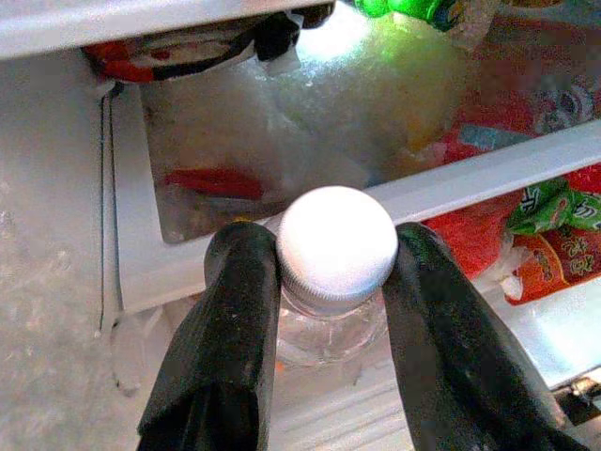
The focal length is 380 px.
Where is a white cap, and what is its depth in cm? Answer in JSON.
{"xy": [335, 235], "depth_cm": 8.9}
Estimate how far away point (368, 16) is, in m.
0.45
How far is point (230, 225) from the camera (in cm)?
9.6
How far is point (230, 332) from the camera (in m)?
0.06
